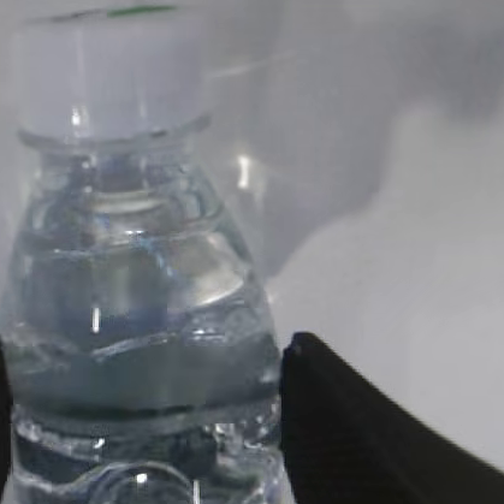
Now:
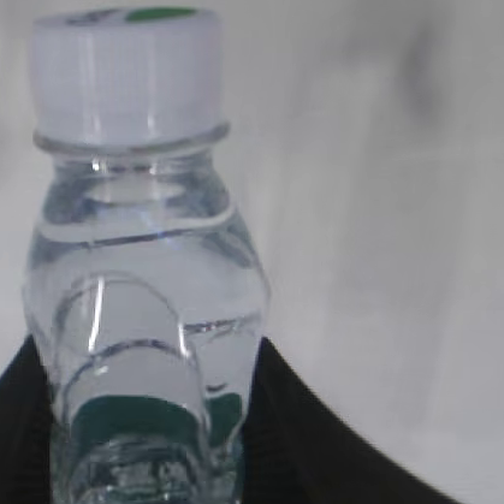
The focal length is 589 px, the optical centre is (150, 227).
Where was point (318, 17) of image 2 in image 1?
out of view
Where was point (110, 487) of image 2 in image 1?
moved
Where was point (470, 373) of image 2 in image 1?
hidden
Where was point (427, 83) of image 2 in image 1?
out of view
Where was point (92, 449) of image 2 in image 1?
moved
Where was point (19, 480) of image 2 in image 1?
on the gripper
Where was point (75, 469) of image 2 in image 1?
moved
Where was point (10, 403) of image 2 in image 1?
on the gripper
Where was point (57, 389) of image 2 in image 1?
on the gripper
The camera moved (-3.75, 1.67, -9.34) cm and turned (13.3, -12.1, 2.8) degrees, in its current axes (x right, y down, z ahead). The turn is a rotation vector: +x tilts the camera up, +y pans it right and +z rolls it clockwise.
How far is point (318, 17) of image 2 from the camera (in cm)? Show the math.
Same point in image 1: out of view, so can't triangulate
Depth ≈ 21.1 cm
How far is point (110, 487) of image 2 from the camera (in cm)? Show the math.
Same point in image 1: it moved, so can't triangulate
Depth ≈ 9.7 cm
